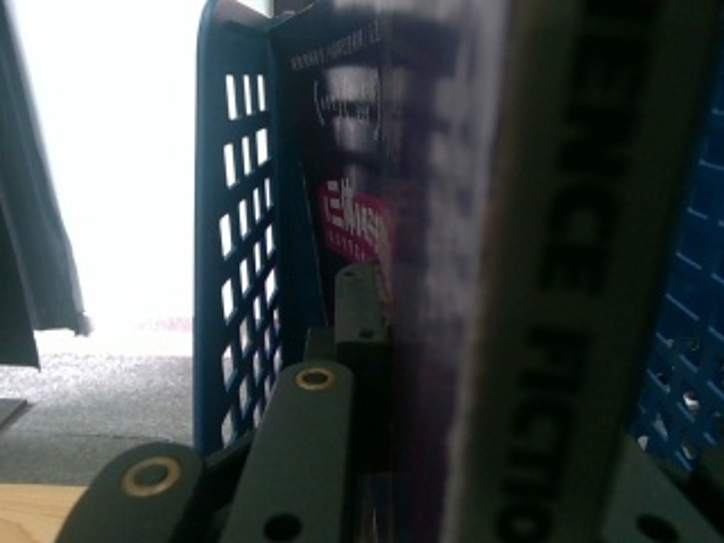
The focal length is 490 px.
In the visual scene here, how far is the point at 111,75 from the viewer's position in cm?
148.7

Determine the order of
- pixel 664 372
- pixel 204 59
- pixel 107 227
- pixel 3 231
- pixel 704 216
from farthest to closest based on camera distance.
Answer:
1. pixel 107 227
2. pixel 3 231
3. pixel 664 372
4. pixel 704 216
5. pixel 204 59

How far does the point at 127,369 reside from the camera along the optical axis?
1.587 m

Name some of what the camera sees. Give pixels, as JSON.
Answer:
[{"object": "book", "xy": [512, 259]}]

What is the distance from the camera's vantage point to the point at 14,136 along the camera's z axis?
142.8 centimetres

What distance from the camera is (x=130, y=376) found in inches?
61.06

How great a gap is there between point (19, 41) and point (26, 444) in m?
1.148

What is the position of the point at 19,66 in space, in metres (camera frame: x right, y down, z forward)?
(-1.012, -0.605, 1.427)

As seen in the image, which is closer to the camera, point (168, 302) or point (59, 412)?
point (59, 412)

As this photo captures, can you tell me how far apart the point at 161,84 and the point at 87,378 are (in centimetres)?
94.4

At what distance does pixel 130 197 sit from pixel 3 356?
24.14 inches

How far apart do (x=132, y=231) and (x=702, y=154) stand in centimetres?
173.3

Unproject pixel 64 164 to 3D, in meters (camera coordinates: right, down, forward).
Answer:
(-0.966, -0.350, 1.576)

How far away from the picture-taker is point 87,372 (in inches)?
61.41

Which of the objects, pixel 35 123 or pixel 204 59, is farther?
pixel 35 123

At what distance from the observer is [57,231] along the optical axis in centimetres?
161.1

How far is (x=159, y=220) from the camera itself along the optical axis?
5.385 ft

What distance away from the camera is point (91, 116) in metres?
1.527
